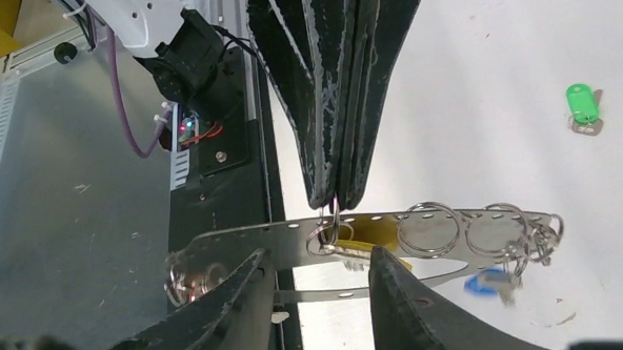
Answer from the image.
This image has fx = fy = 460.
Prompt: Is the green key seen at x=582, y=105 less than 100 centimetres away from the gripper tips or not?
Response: yes

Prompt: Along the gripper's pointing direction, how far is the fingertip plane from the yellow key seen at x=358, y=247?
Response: 0.7 centimetres more.

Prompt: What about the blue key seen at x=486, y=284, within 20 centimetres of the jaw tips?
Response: no

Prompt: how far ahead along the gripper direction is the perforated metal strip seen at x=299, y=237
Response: Around 1.3 centimetres to go.

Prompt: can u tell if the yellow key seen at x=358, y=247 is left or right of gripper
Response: Right, judging by the image.

